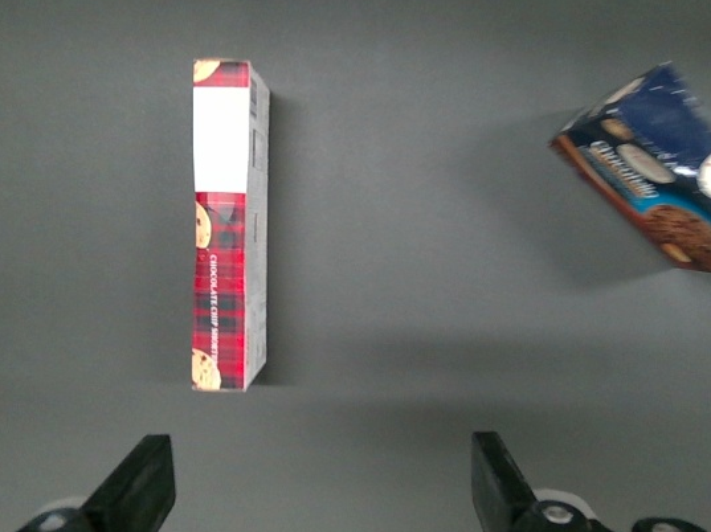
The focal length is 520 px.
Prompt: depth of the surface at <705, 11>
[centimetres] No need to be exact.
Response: 44 centimetres

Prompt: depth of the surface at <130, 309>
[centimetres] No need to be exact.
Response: 47 centimetres

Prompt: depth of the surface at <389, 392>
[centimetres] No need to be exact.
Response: 48 centimetres

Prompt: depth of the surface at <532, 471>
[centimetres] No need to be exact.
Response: 48 centimetres

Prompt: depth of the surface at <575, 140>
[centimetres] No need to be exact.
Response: 40 centimetres

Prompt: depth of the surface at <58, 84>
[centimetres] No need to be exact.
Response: 46 centimetres

